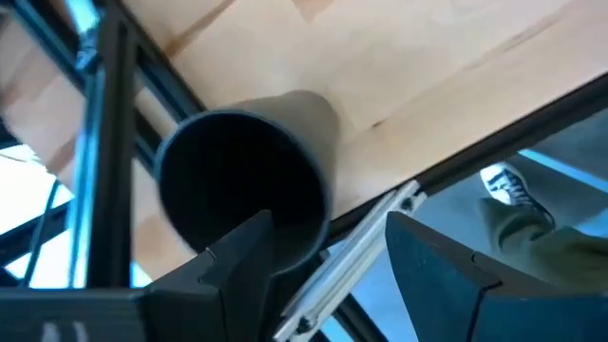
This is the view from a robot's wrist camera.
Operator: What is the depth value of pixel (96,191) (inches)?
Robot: 5.8 in
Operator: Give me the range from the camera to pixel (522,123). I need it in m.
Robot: 0.222 m
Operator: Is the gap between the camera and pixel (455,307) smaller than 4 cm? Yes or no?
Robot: no
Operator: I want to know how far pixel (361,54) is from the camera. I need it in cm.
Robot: 22.5 cm
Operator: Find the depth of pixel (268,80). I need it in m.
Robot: 0.245 m
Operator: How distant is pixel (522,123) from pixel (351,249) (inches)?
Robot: 6.1 in
